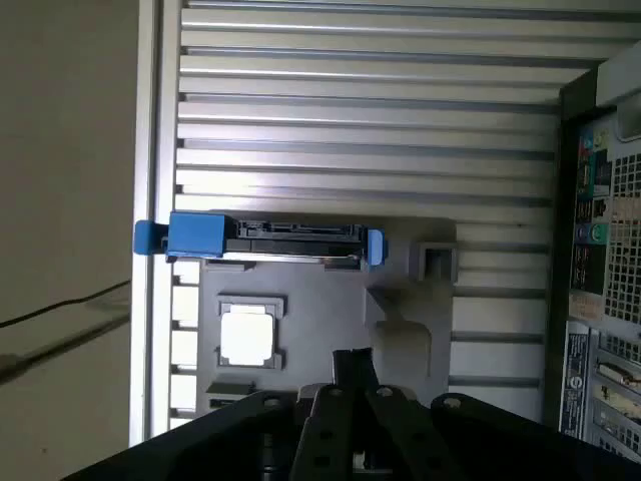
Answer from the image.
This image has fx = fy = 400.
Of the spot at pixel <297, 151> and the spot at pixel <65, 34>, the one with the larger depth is the spot at pixel <65, 34>.
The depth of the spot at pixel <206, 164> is 0.344 metres.
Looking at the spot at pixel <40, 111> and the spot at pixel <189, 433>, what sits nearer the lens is the spot at pixel <189, 433>.
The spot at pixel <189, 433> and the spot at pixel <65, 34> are 1.462 metres apart.
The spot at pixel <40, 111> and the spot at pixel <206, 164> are 1.183 metres apart.
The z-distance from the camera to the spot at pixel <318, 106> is 0.340 metres.
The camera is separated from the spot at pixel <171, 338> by 0.346 metres.
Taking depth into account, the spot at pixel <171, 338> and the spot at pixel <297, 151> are 0.196 metres apart.
